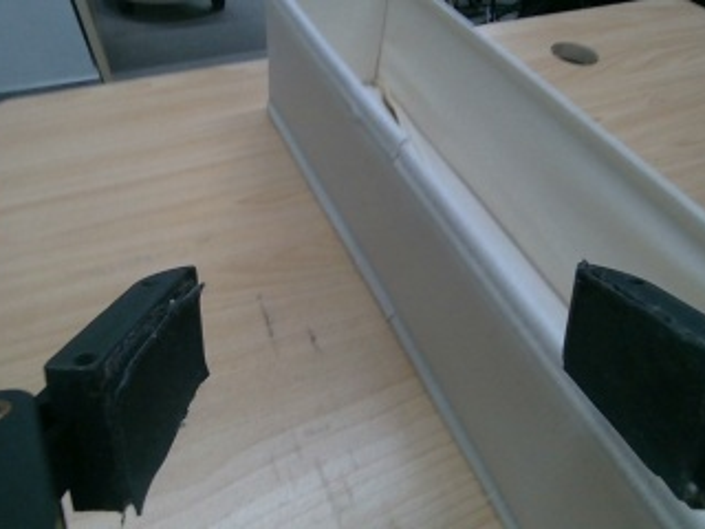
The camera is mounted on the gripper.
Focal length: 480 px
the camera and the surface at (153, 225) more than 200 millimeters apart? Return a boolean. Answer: True
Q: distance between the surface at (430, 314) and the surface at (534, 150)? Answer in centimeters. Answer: 11.5 centimeters
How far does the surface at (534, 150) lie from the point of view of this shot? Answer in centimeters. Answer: 26.8 centimeters
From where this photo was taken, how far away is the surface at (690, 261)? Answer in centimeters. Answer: 20.2 centimeters
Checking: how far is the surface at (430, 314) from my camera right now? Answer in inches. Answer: 8.9 inches
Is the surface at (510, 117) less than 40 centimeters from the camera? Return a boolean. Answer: True
